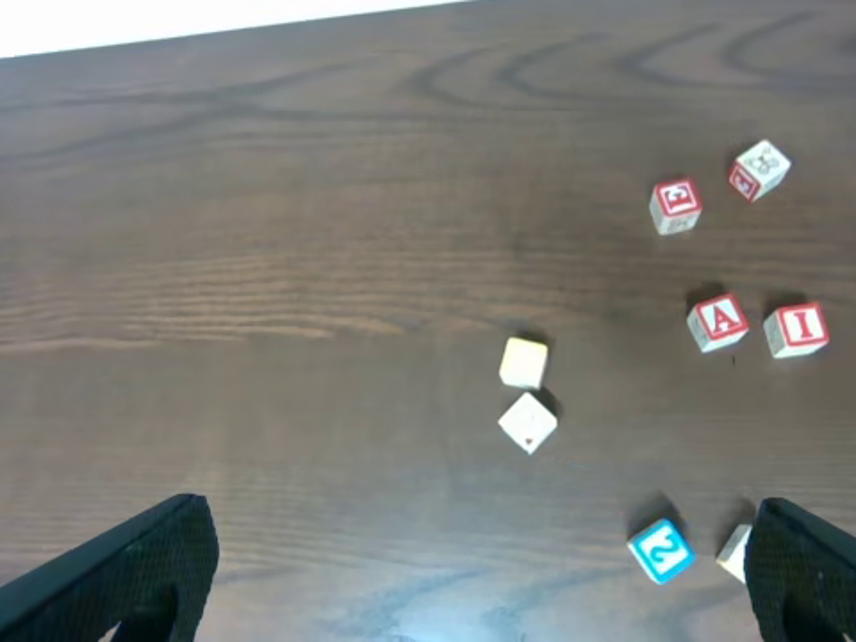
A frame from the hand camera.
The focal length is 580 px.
Query: What lateral offset do the fingertips have to make up to be aligned with the red-bordered cube at (674, 204)? I need it in inches. Count left as positive.
Result: -6.1
Query: Determine whether the plain pale block at (525, 355) is within 6 in of the end-effector fingertips. Return a boolean.
Result: false
Query: What forward advance puts the fingertips level with the red-bordered cube at (674, 204)? I need it in inches.
Result: 14.7
